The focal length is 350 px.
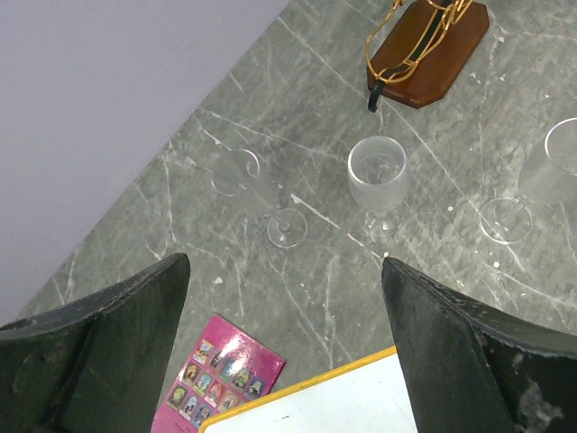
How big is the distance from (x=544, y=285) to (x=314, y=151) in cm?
37.1

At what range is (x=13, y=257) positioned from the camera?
1.894ft

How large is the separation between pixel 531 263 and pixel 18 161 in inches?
28.18

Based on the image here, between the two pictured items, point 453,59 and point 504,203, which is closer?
point 504,203

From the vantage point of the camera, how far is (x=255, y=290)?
53.9 cm

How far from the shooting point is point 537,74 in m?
0.527

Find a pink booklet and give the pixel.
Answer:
(220, 374)

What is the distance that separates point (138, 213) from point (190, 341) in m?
0.254

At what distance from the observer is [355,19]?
64.7 cm

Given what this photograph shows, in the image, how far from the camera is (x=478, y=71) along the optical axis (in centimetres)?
55.3

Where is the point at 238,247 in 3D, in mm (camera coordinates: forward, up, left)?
(568, -46, 79)

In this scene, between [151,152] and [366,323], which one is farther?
[151,152]

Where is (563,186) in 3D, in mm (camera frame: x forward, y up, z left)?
(305, 29, -241)

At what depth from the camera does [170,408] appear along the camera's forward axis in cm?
51.1

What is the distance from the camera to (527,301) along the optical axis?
44.1 centimetres

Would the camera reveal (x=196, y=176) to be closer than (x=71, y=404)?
No

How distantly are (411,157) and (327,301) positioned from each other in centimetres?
25.2

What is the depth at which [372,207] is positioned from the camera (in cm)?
39.9
